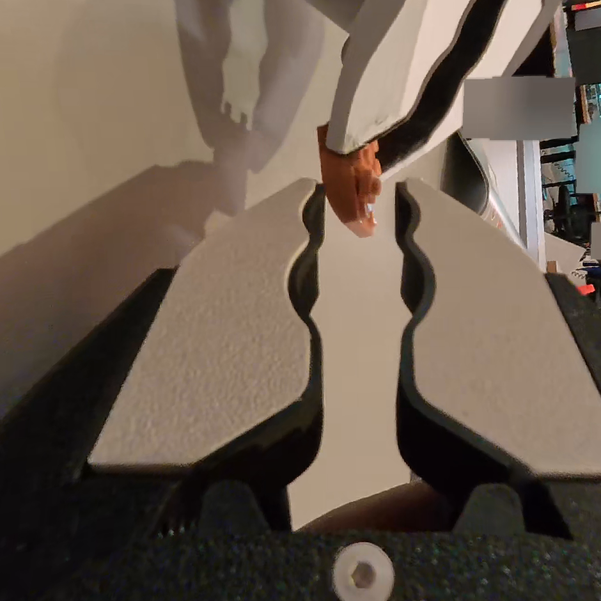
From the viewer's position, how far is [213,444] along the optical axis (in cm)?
7.1

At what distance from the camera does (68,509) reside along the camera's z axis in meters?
0.07

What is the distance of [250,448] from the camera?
7.1 cm

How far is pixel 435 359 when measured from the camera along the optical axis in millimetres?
78

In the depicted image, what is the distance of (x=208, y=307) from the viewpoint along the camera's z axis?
9.0 cm

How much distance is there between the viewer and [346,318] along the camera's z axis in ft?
0.77

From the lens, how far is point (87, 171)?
5.18 inches
